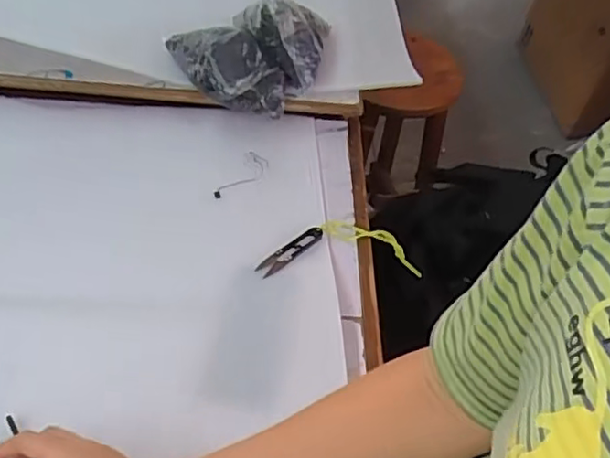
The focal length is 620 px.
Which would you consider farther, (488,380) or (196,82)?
(196,82)

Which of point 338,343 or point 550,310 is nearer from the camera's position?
point 550,310

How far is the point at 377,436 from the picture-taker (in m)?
0.381

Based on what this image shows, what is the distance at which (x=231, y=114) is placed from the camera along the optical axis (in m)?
0.840

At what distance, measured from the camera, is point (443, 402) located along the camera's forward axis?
0.375 m

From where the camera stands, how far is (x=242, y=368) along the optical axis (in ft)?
1.987

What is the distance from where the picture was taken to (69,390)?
0.557 m

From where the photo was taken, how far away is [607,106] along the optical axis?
2550 mm

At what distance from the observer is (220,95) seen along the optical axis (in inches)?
31.58

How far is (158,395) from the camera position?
573 millimetres

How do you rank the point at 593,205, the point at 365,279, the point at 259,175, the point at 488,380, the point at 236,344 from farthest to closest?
the point at 259,175 → the point at 365,279 → the point at 236,344 → the point at 488,380 → the point at 593,205

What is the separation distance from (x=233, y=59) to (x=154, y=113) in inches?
5.69

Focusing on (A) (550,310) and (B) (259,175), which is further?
(B) (259,175)

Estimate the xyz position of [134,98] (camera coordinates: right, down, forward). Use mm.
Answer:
(-233, -179, 839)

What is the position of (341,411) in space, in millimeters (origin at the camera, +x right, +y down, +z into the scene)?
(23, 118, 394)

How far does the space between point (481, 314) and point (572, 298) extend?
8.2 centimetres

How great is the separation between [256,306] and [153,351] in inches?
4.90

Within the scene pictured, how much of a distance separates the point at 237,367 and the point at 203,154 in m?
0.323

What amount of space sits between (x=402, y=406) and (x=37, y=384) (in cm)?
36.1

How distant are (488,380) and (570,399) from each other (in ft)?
0.342

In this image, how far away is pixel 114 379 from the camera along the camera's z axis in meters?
0.565

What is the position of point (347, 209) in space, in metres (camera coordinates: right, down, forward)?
(0.054, -0.024, 0.791)

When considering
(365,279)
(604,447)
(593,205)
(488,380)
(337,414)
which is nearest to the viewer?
(604,447)
